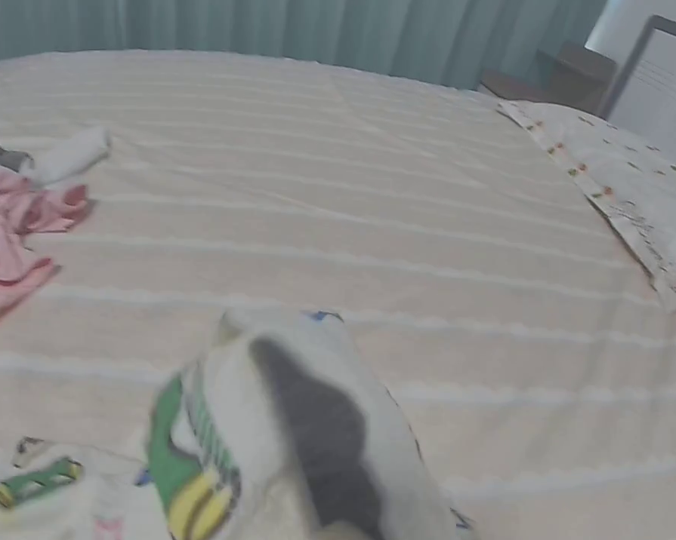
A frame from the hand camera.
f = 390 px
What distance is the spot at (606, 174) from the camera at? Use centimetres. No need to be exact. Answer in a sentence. It's 65 centimeters away.
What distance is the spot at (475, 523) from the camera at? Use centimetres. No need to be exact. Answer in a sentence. It's 21 centimeters away.
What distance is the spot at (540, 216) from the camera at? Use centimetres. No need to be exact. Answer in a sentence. It's 56 centimeters away.
